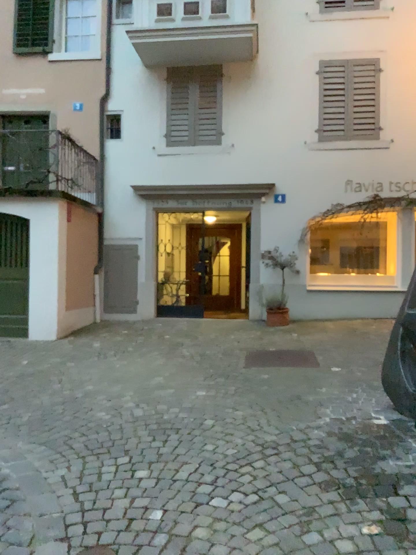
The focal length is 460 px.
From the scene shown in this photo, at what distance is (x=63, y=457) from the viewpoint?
3146 mm

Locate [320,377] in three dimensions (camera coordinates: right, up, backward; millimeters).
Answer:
(1125, -1047, -4582)

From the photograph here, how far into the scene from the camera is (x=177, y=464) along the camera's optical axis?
2.94 meters

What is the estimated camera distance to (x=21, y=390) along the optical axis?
4605 millimetres

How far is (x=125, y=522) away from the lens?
2369 mm

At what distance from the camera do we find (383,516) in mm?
2234

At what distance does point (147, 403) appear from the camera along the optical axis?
414cm

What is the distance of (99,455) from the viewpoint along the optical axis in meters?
3.15

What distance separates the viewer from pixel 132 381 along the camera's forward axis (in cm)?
481

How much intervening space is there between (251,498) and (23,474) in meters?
1.46

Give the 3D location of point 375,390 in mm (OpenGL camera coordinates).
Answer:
(1467, -1039, -4047)

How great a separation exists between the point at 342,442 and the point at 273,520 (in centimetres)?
96

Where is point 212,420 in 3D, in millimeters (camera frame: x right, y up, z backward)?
(41, -1169, -3629)

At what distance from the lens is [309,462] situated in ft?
9.24
